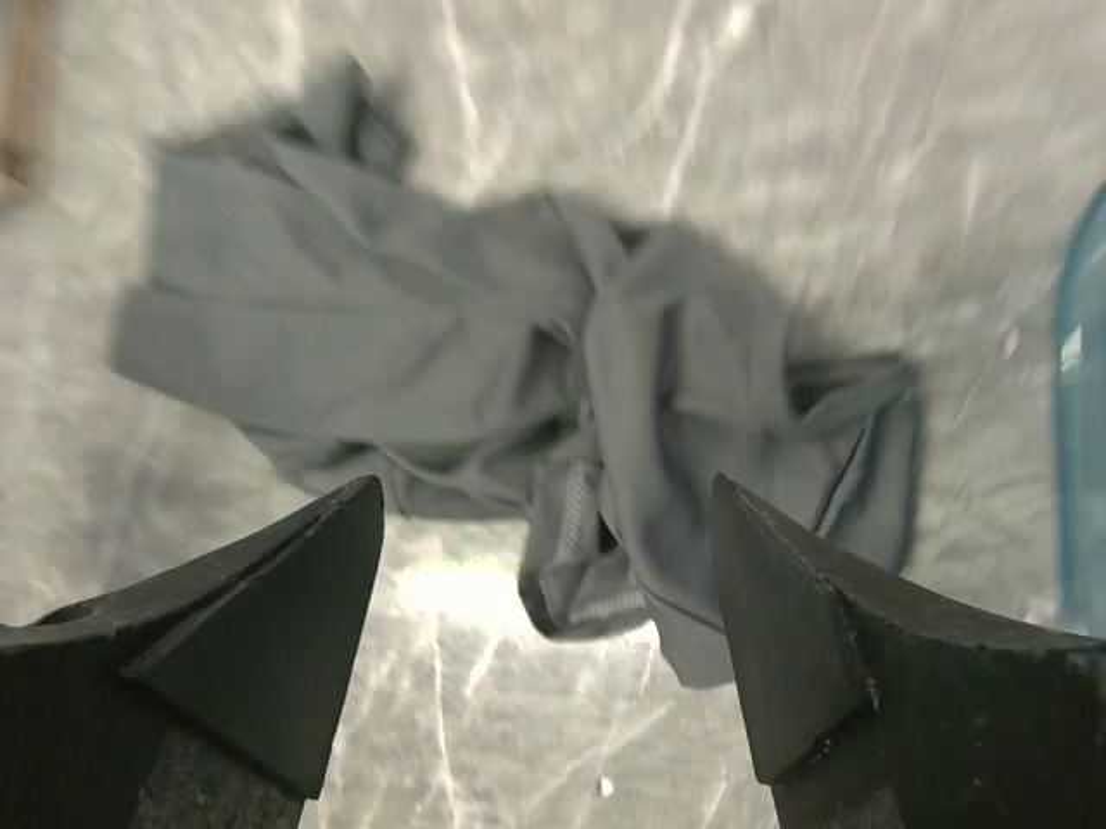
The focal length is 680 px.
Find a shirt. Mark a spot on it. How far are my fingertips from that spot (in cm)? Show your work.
Where the fingertips would meet: at (542, 495), depth ≈ 14.9 cm
Shirt: at (519, 363), depth ≈ 29.3 cm
Ahead = object depth − fingertip depth = 29.3 − 14.9 = 14.4 cm
Right of the fingertips ≈ -1.5 cm
Down from the fingertips ≈ -3.9 cm
Straight-line distance = √(ahead² + right² + down²) = √(14.4² + (-1.5)² + (-3.9)²) = 15.0 cm
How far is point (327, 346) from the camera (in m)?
0.356
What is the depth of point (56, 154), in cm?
48.9
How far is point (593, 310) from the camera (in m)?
0.278
